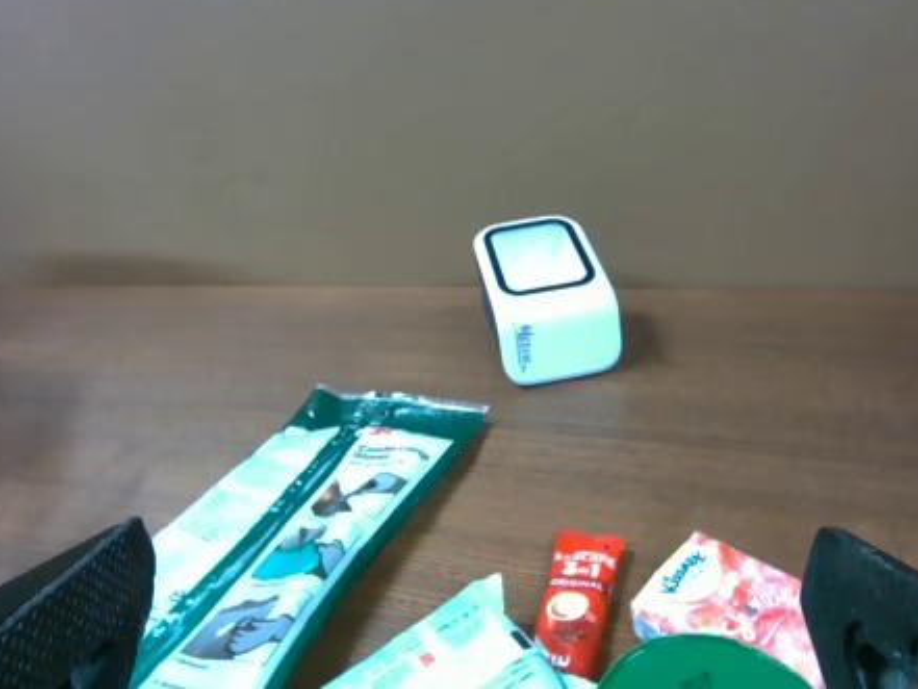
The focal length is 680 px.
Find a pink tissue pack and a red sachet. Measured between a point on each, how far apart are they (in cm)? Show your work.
Pink tissue pack: at (721, 596), depth ≈ 28.4 cm
Red sachet: at (579, 590), depth ≈ 30.7 cm
Gap in the image plane ≈ 5.7 cm
Depth gap = 30.7 - 28.4 = 2.3 cm
Total distance = sqrt(gap in the image plane^2 + depth gap^2) = sqrt(5.7^2 + 2.3^2) = 6.1 cm
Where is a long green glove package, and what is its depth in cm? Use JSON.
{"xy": [309, 513], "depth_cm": 36.8}
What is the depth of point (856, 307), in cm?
53.6
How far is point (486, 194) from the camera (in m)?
0.628
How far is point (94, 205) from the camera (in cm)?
76.7
